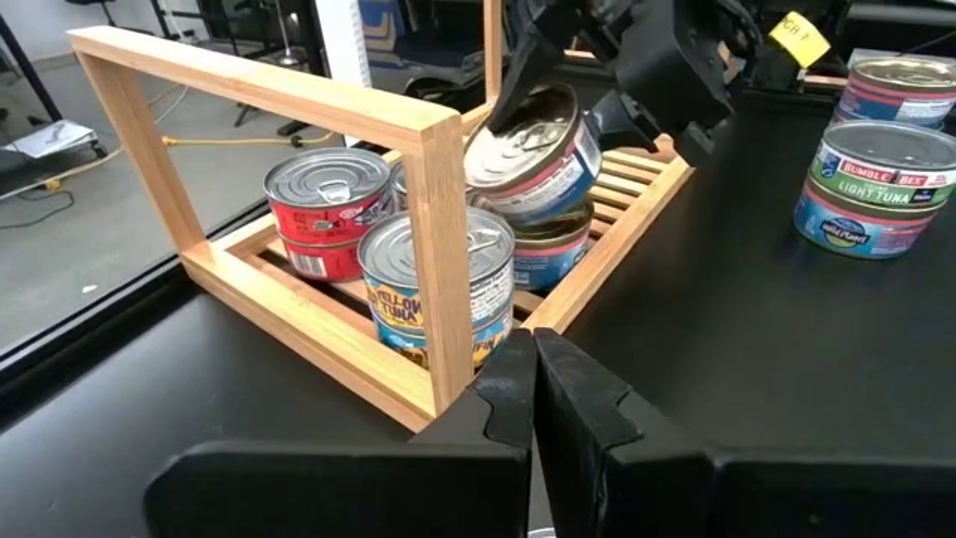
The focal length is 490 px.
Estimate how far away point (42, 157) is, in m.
2.282
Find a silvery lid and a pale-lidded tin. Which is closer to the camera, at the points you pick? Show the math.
Silvery lid: at (330, 177), depth: about 33.5 cm
Pale-lidded tin: at (386, 248), depth: about 25.9 cm
Comparison: 25.9 < 33.5
Answer: pale-lidded tin
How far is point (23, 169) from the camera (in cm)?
229.2
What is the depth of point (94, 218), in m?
2.035
